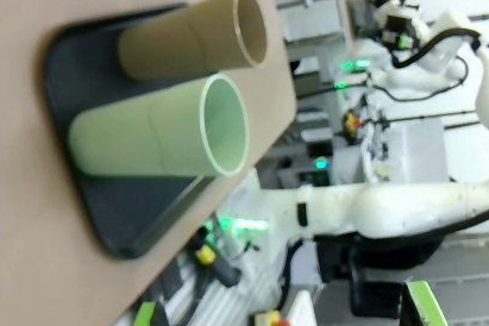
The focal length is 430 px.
**Which has less clearance from the photo's bottom edge, the mint cup seen at [185, 130] or the taupe cup seen at [214, 35]?**
the mint cup

**To tow the black tray seen at [132, 212] closer to the centre of the photo, which side of it should the rope be tied to, left or right?**
right

